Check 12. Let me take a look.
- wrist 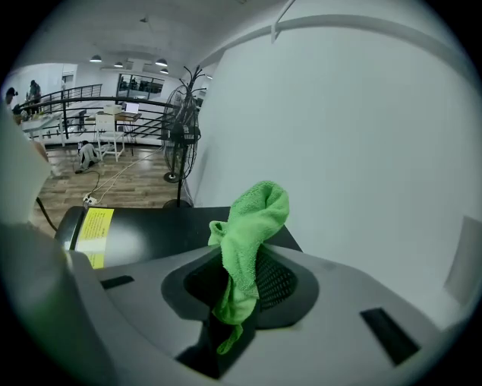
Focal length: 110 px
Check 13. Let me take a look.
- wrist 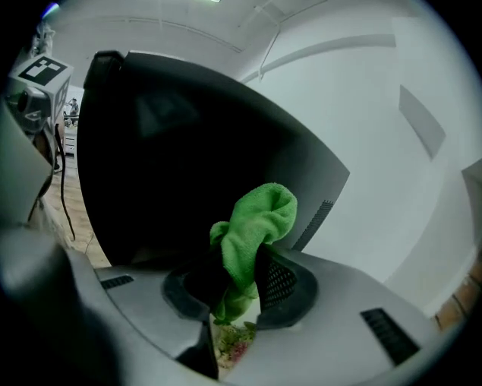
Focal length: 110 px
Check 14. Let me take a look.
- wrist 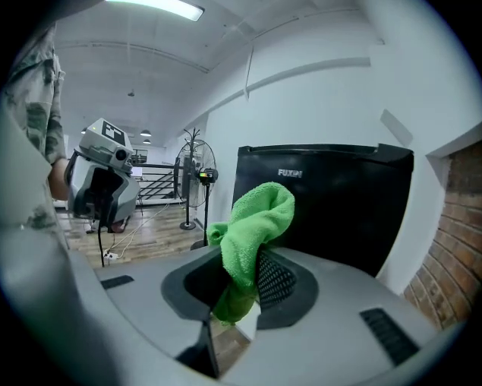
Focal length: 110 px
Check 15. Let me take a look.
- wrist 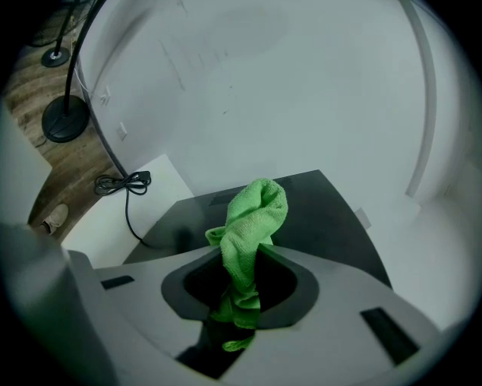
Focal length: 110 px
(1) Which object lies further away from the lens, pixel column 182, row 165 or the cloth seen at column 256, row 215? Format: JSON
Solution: {"result": "pixel column 182, row 165"}
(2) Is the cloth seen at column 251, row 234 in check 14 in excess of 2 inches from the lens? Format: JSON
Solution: {"result": true}
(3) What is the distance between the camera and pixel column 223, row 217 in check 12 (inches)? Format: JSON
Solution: {"result_in": 7.2}
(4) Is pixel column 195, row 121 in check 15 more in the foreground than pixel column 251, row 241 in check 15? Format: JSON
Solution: {"result": false}
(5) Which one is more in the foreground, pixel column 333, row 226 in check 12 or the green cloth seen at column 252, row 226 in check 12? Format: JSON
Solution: {"result": "green cloth seen at column 252, row 226 in check 12"}
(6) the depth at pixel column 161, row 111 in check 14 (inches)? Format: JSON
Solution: {"result_in": 128.7}
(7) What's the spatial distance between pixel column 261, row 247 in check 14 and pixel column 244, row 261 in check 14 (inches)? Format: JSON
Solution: {"result_in": 0.8}
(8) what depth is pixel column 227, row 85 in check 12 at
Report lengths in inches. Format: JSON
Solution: {"result_in": 32.9}
